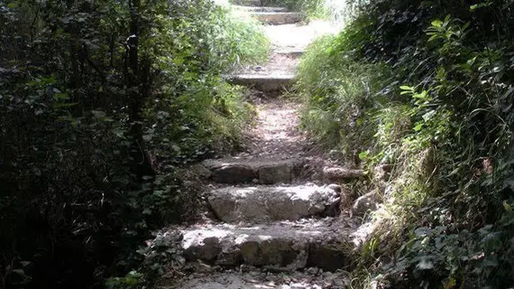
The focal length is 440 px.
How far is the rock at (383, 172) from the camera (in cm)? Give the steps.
Edges: (374, 168), (392, 168)
Actual size ≈ 13.8 cm
Apparent size = 392 − 374 = 18 px
Depth = focal length × actual size ÷ apparent size = 440 × 13.8 ÷ 18 = 337.3 cm
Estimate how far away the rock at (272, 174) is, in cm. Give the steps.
Edges: (258, 175), (292, 171)
Actual size ≈ 31.2 cm
Apparent size = √((292 − 258)² + (175 − 171)²) = 34 px
Depth = focal length × actual size ÷ apparent size = 440 × 31.2 ÷ 34 = 403.8 cm
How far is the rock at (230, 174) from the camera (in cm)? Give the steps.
Edges: (211, 174), (256, 174)
Actual size ≈ 40.9 cm
Apparent size = 256 − 211 = 45 px
Depth = focal length × actual size ÷ apparent size = 440 × 40.9 ÷ 45 = 399.9 cm
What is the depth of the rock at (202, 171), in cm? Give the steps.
Edges: (193, 166), (210, 176)
Actual size ≈ 18.2 cm
Apparent size = √((210 − 193)² + (176 − 166)²) = 20 px
Depth = focal length × actual size ÷ apparent size = 440 × 18.2 ÷ 20 = 400.4 cm
